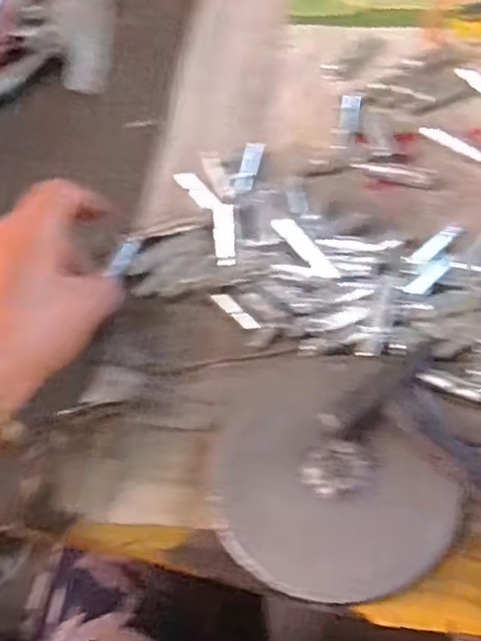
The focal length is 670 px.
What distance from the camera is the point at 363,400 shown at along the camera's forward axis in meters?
0.342

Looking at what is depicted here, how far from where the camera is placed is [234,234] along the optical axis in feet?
1.396

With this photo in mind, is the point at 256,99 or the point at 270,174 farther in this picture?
the point at 256,99

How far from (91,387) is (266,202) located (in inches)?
6.27

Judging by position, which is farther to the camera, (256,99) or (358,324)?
(256,99)

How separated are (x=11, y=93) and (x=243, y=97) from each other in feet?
0.585

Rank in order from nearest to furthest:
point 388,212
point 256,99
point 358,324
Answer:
point 358,324
point 388,212
point 256,99

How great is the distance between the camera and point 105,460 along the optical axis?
375mm

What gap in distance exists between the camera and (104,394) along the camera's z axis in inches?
15.69

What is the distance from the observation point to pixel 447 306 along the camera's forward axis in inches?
15.04

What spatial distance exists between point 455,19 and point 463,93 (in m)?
0.095

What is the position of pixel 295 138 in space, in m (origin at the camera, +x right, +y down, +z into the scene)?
(0.040, -0.130, 0.480)

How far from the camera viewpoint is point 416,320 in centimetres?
37.9

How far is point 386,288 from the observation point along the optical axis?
38.7cm

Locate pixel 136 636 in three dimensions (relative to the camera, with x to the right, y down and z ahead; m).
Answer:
(-0.071, 0.220, 0.482)

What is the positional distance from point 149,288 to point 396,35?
290 millimetres

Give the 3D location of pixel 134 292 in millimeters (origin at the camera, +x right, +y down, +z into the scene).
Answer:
(-63, -17, 424)

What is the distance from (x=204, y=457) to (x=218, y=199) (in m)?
0.173

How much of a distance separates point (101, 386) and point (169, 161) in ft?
0.576

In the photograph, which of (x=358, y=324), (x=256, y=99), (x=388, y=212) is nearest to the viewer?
(x=358, y=324)

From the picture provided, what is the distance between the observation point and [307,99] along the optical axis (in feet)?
1.645

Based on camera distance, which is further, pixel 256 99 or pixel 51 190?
pixel 256 99

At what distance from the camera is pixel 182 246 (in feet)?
1.428
